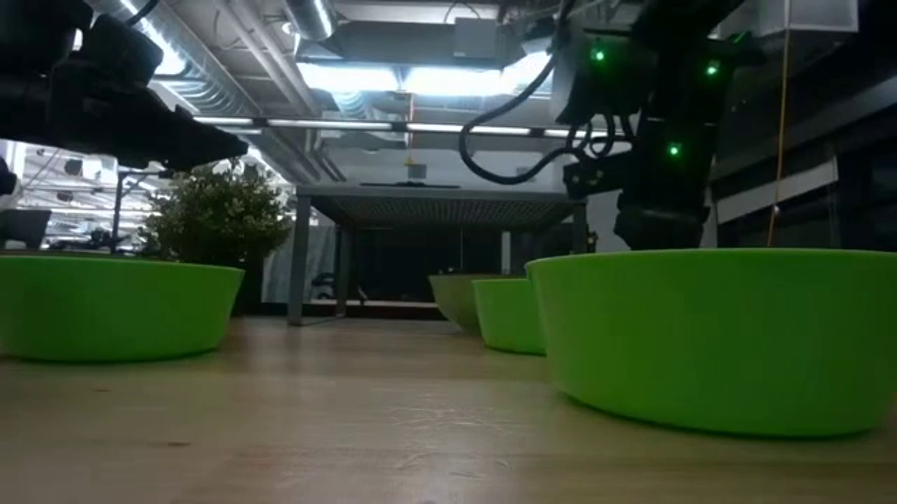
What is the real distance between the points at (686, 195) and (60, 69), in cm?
45.1
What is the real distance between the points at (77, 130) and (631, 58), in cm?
38.4
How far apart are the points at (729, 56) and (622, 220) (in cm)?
14.5
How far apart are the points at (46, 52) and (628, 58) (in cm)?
46.7
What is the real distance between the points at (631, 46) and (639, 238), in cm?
14.0
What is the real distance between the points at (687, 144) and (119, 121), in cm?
43.3
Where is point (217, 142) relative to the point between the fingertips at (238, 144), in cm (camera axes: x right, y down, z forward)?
-0.8, 0.3, -2.1
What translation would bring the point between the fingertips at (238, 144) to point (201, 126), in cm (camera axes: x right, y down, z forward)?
-1.9, -0.9, -2.7
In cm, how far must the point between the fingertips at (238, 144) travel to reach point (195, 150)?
3.8
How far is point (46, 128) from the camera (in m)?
0.30
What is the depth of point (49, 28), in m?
0.38
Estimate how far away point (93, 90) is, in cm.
34.0
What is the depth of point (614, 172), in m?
0.37
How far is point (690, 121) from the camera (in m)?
0.35
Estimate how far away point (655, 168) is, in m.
0.36
